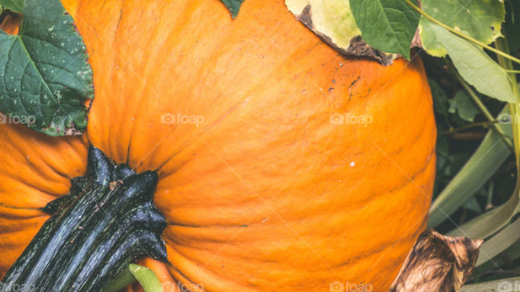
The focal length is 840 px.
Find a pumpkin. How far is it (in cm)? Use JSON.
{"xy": [224, 169], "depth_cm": 46.1}
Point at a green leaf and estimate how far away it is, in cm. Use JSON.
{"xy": [33, 66], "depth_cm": 47.8}
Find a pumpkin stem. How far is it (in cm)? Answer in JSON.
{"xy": [75, 256], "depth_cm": 46.9}
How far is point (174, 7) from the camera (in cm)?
47.4
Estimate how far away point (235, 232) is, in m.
0.466
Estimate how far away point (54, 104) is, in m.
0.473
